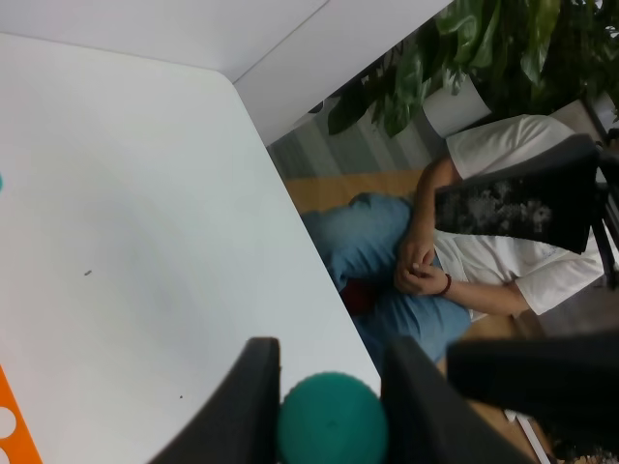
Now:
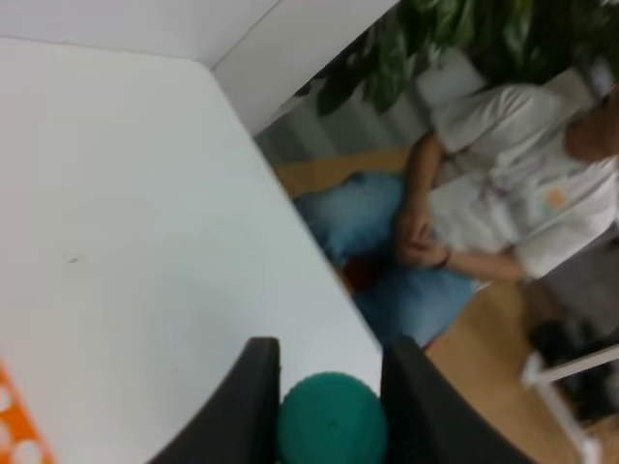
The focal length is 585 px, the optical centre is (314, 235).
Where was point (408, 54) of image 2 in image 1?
[424, 78]
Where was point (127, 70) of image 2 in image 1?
[149, 75]
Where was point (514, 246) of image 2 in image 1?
[515, 280]
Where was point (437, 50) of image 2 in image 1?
[452, 76]
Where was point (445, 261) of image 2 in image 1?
[445, 290]
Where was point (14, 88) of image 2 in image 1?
[37, 86]
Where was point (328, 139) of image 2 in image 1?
[334, 158]
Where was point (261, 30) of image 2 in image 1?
[285, 46]
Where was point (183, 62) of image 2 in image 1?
[205, 72]
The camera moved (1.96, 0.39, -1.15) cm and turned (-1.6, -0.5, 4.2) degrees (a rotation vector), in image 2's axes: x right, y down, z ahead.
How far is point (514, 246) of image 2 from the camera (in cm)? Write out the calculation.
Same point in image 1: (515, 280)
Lens distortion: small
With the camera's turn undone = (515, 280) rotated by (1.6, 0.5, -4.2) degrees = (523, 249)
Parallax in x = 523 - 514 = 9 px, too small to triangulate
Depth ≈ 132.0 cm
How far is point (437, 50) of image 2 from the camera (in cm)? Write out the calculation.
Same point in image 1: (452, 76)
Lens distortion: small
With the camera's turn undone = (452, 76) rotated by (1.6, 0.5, -4.2) degrees = (446, 48)
Parallax in x = 446 - 437 = 9 px, too small to triangulate
Depth ≈ 156.4 cm
